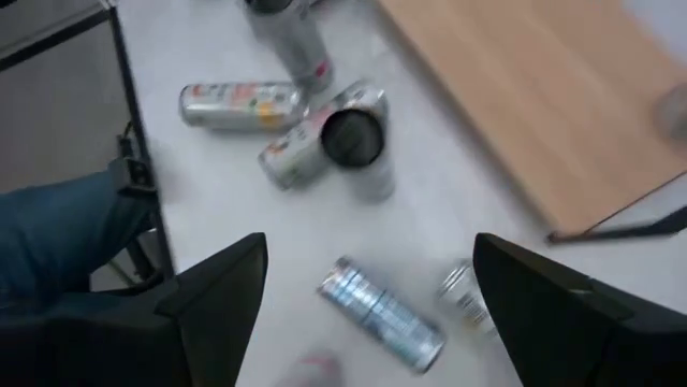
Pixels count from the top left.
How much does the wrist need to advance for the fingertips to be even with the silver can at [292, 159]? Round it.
about 28 centimeters
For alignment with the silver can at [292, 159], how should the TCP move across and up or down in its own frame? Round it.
6 centimeters to the left and 5 centimeters down
